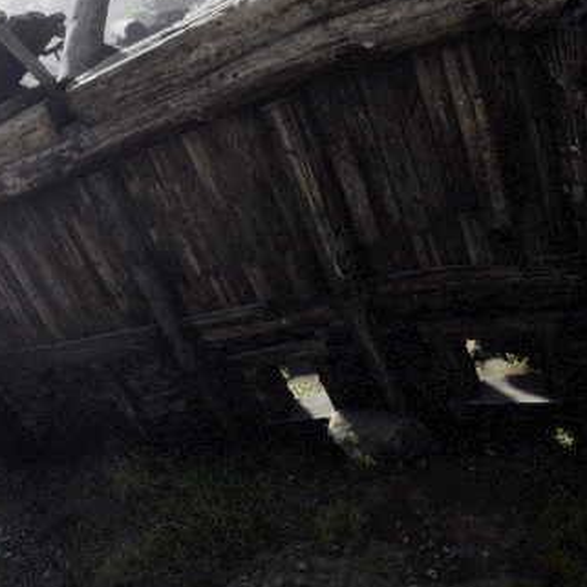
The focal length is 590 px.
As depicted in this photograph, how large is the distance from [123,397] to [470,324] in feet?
16.9

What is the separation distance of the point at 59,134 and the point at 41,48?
2667 millimetres

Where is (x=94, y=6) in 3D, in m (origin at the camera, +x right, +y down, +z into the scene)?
(-2.40, -3.35, 7.25)

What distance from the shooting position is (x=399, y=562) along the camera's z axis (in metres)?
5.71

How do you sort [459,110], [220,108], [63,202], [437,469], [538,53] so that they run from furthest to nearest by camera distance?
[63,202] > [437,469] > [220,108] > [459,110] > [538,53]

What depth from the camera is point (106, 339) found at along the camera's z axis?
316 inches

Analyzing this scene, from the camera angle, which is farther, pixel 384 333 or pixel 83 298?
pixel 83 298

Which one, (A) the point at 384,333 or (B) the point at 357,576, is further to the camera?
(A) the point at 384,333

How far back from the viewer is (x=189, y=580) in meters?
6.32

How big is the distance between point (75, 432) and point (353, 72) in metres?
7.19

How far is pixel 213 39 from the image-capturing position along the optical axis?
5.66 metres

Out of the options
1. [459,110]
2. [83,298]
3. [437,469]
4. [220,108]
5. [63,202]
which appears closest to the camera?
[459,110]

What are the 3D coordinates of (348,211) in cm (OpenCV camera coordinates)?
(53, -79, 618)

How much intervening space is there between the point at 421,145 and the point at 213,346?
3562mm

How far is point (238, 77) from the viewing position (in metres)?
5.70

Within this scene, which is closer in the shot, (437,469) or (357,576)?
(357,576)

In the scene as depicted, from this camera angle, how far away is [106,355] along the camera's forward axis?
821 centimetres

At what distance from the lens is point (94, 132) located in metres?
6.48

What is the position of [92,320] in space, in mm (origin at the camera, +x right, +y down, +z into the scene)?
(-2849, 411, 8030)

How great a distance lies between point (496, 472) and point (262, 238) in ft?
11.7

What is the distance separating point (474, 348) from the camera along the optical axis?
868cm

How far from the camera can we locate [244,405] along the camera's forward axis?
800cm

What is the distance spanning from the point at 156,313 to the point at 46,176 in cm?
206
